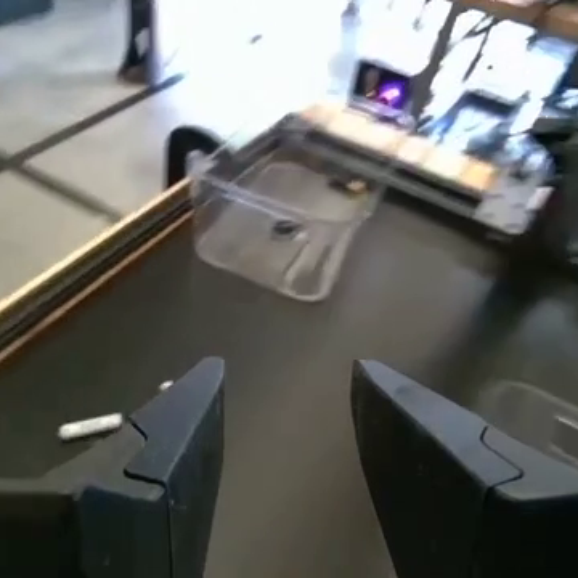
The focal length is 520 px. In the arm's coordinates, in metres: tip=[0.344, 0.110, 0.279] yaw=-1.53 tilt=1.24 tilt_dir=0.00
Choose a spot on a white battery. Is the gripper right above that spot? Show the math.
White battery: pixel (74, 431)
Where the gripper would land: below the image
Error right in the image ~ -0.108 m
Error up in the image ~ 0.165 m
Image right, in the arm's axes = (cos(yaw), sin(yaw)) = (cos(-1.53), sin(-1.53)) = (0.041, -0.999)
Image up, in the arm's axes = (-sin(yaw), cos(yaw)) = (0.999, 0.041)
Move = error right * image right + error up * image up = -0.108 * (0.041, -0.999) + 0.165 * (0.999, 0.041) = (0.160, 0.115) m
Target = tip + move = (0.344, 0.110) + (0.160, 0.115) = (0.504, 0.225) m
Length of the move = sqrt(0.160**2 + 0.115**2) = 0.197 m
Lined up (within 0.02 m)? 0.197 >= 0.02, so no
